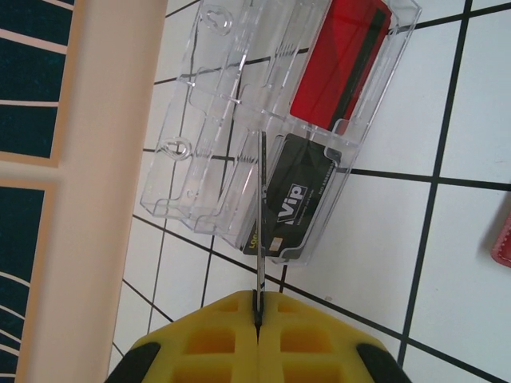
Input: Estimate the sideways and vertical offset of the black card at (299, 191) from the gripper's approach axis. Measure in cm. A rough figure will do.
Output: right by 3 and down by 3
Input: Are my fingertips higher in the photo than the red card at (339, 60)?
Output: no
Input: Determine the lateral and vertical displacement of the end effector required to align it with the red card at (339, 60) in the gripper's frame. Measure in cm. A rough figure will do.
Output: right by 5 and up by 6
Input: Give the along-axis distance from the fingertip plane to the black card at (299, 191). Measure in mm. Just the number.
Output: 138
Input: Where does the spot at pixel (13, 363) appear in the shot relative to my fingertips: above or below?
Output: below
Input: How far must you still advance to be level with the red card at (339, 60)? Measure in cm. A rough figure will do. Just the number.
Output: 16
